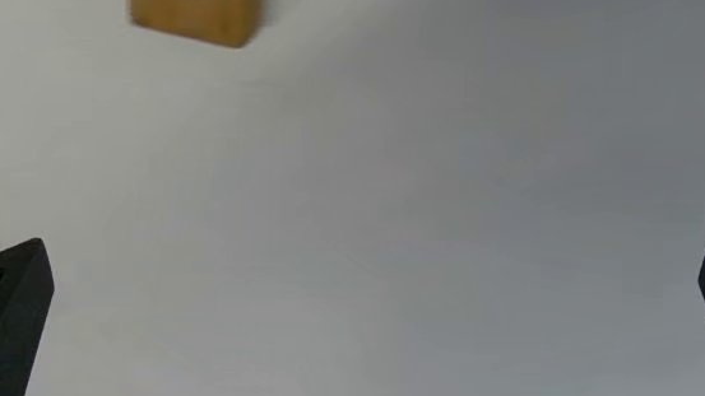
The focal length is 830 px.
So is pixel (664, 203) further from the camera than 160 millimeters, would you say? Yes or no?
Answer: yes
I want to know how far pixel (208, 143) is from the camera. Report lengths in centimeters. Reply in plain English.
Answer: The distance from the camera to pixel (208, 143) is 26 centimeters.
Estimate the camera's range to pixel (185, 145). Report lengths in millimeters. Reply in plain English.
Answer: In this image, the depth of pixel (185, 145) is roughly 260 millimeters.
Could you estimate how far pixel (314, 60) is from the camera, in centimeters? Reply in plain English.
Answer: In camera coordinates, pixel (314, 60) has a depth of 24 centimeters.
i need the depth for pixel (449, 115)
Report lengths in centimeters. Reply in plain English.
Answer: From the lens, pixel (449, 115) is about 24 centimeters away.
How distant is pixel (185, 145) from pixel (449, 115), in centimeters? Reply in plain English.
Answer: The direct distance between pixel (449, 115) and pixel (185, 145) works out to 8 centimeters.
